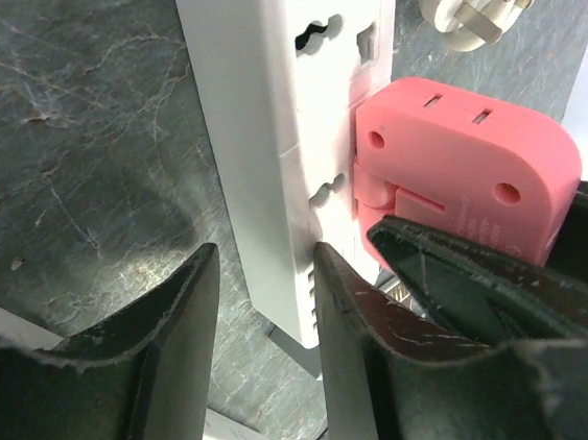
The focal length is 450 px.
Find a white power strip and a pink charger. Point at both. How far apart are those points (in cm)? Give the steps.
White power strip: pixel (286, 4), depth ~ 9.1 cm
Pink charger: pixel (467, 161), depth ~ 10.4 cm
Gap across the image ~ 5.2 cm
Depth gap = 10.4 - 9.1 = 1.3 cm
Total distance = sqrt(gap across the image**2 + depth gap**2) = sqrt(5.2**2 + 1.3**2) = 5.4 cm
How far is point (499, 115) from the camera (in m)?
0.10
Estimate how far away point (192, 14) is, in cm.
10.7
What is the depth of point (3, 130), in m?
0.10
